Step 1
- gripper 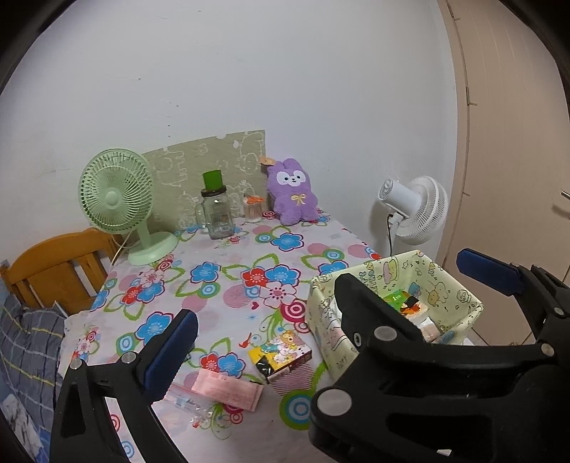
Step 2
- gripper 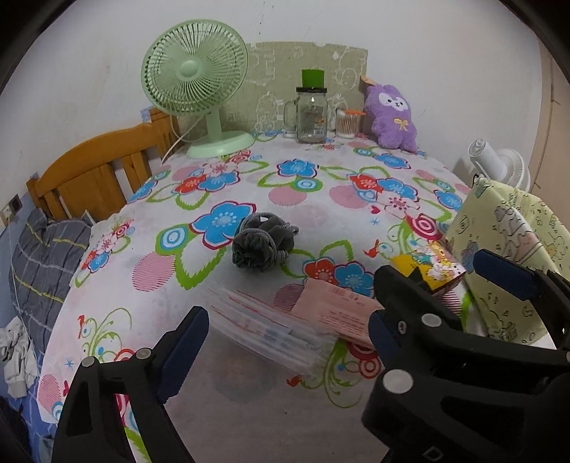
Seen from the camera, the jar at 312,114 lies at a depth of 426mm.
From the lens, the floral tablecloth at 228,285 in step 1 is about 426mm away.
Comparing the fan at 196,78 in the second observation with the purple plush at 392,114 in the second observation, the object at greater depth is the purple plush.
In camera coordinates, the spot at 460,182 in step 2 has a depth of 366mm.
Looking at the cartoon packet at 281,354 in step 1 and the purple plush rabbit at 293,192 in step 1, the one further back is the purple plush rabbit.
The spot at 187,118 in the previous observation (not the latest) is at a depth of 529mm.
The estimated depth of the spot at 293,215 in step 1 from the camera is 628mm.
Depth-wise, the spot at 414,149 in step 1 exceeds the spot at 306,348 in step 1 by 555mm.
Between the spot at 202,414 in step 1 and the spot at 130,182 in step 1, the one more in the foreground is the spot at 202,414 in step 1.
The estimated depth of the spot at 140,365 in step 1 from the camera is 63mm.
